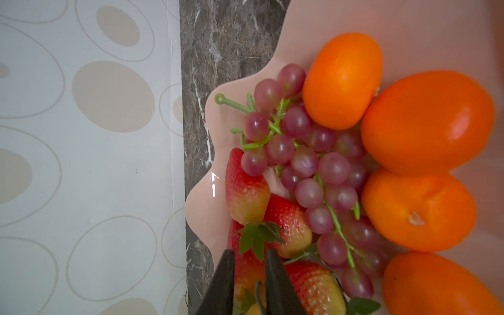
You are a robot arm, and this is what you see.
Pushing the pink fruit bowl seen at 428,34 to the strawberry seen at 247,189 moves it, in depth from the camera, farther
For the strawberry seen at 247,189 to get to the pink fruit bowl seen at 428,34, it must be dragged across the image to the right.
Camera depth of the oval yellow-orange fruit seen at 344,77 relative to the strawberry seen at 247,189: closer.
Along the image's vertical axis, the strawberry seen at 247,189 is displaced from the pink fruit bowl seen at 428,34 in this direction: down.
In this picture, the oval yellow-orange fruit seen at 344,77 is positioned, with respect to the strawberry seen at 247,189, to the right.
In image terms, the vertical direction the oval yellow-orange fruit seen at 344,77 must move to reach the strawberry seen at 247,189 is down.
